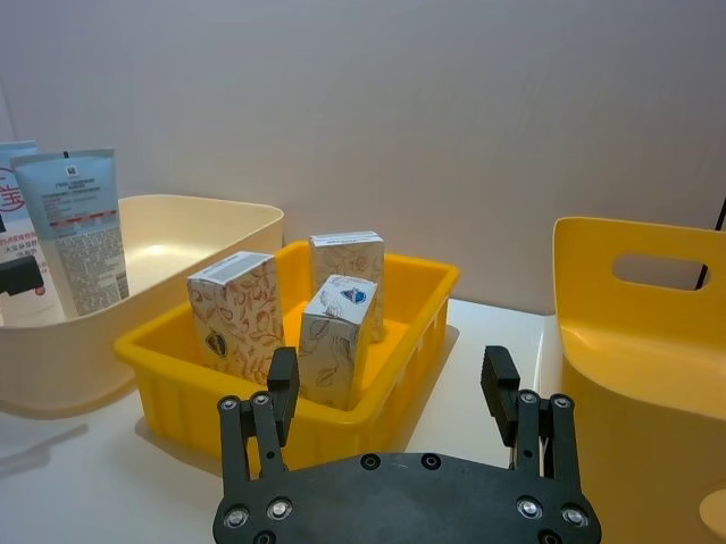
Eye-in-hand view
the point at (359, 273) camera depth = 39.0 cm.
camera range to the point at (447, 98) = 45.1 cm.
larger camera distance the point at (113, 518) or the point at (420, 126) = The point at (420, 126).
